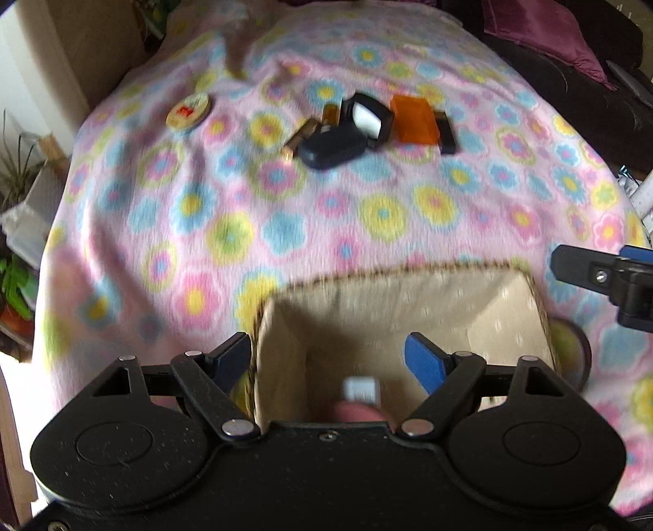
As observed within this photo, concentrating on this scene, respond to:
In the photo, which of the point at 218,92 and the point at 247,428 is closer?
the point at 247,428

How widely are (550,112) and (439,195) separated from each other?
0.349m

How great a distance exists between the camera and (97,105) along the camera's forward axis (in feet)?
1.322

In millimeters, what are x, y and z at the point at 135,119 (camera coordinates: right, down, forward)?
(-290, -220, 356)

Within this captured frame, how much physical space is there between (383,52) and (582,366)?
57.0cm

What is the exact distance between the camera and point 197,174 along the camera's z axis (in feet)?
1.101

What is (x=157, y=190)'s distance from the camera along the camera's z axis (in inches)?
12.82

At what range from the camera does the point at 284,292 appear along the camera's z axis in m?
0.215

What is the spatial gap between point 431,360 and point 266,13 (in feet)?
3.044

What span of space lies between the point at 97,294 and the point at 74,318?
0.133ft

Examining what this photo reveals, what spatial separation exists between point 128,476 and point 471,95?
0.578 m

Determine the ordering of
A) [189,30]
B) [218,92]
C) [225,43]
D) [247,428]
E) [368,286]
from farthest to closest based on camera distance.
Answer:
1. [189,30]
2. [225,43]
3. [218,92]
4. [368,286]
5. [247,428]

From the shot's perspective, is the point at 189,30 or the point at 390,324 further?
the point at 189,30

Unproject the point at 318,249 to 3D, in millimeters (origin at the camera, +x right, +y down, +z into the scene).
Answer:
(-8, -15, 283)

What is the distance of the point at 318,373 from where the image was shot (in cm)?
26.9

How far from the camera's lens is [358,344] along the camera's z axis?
281mm

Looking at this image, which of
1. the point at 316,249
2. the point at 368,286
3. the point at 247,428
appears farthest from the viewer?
the point at 316,249

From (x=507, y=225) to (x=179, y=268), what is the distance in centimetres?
35.4

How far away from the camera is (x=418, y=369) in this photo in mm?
121

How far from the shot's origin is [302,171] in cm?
35.1

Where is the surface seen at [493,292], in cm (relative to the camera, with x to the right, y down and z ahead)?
(14.9, 2.4, 24.3)

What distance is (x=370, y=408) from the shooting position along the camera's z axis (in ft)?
0.701

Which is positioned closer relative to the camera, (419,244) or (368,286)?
(368,286)
